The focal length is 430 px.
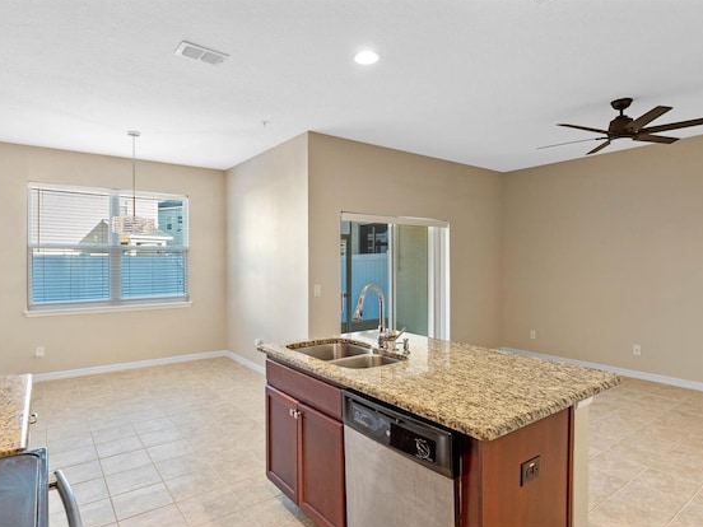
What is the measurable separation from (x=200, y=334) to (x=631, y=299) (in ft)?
18.2

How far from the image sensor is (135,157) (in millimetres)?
5501

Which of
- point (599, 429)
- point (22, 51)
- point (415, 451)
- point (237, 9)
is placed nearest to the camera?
point (415, 451)

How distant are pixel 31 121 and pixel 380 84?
3.29 m

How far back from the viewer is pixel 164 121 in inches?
160

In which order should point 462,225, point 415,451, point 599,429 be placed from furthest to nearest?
point 462,225 > point 599,429 > point 415,451

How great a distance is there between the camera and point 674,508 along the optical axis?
248cm

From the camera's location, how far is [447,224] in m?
5.73

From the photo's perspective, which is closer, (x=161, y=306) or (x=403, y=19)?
(x=403, y=19)

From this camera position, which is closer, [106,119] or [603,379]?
[603,379]

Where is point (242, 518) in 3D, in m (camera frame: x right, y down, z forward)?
(-0.61, 1.42, 2.42)

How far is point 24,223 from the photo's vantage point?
4.94m

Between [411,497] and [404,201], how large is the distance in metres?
3.97

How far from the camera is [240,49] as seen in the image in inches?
105

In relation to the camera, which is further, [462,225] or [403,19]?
[462,225]

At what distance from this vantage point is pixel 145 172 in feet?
18.6

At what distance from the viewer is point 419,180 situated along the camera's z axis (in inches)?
212

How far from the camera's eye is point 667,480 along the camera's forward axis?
2.78 m

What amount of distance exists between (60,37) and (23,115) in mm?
1824

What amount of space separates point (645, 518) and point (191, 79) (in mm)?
3960

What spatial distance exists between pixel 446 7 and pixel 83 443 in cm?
391

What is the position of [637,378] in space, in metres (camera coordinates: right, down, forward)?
(3.33, 1.34, 5.04)

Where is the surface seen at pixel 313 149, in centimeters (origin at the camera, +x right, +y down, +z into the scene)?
(-38, -116, 444)
